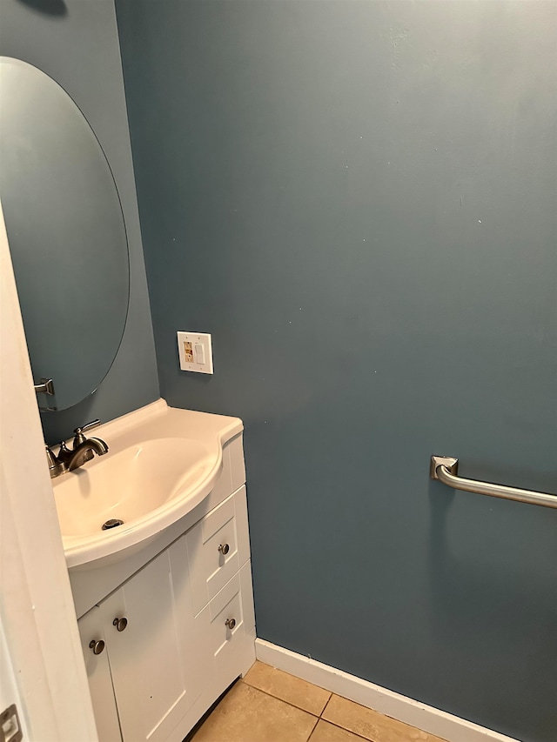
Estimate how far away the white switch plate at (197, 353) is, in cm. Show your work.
Endpoints: (194, 332), (194, 372)
Real size ≈ 12.4 cm
Apparent size = 372 − 332 = 40 px
Focal length ≈ 490 px
Distance = focal length × real size ÷ apparent size = 490 × 12.4 ÷ 40 = 151.9 cm
